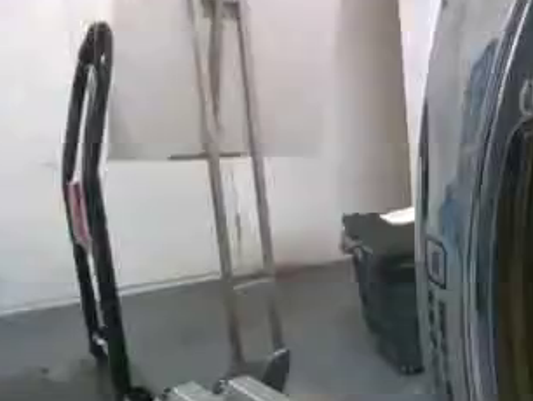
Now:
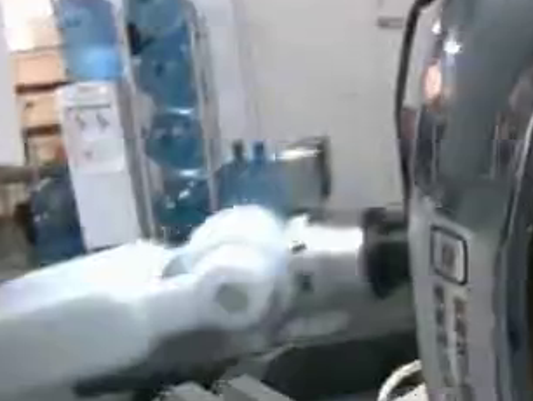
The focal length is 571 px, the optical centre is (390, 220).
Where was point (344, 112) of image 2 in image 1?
[40, 182]
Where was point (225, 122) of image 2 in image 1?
out of view
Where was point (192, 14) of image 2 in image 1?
out of view
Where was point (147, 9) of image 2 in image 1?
out of view
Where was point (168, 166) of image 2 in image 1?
out of view
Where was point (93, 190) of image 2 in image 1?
out of view
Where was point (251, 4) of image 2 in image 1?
out of view
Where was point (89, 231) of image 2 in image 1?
out of view
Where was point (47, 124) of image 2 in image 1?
out of view
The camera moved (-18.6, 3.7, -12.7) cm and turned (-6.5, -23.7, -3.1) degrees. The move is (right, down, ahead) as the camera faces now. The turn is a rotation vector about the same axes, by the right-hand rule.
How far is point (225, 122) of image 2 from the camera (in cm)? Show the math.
In image 1: out of view, so can't triangulate
Estimated depth ≈ 325.2 cm
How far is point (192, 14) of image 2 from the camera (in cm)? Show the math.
In image 1: out of view, so can't triangulate
Estimated depth ≈ 293.3 cm
